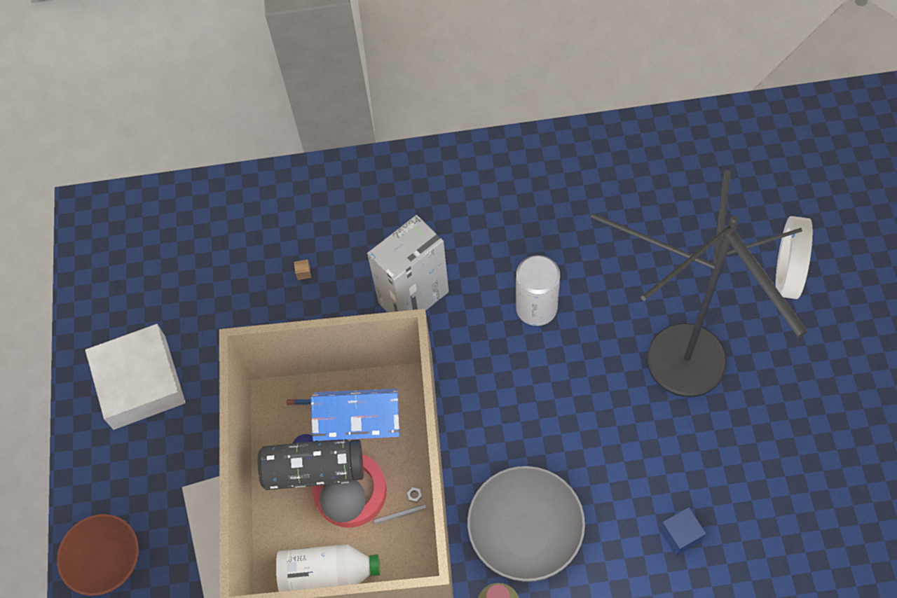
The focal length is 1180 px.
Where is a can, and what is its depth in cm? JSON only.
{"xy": [537, 290], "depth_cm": 177.1}
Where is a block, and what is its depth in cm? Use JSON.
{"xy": [682, 531], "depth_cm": 167.8}
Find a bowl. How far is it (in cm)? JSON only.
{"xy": [525, 524], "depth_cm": 173.4}
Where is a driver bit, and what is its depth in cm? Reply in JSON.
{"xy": [399, 514], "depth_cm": 174.2}
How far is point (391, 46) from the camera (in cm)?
331.0
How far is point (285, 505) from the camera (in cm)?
176.4
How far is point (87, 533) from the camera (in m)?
1.74
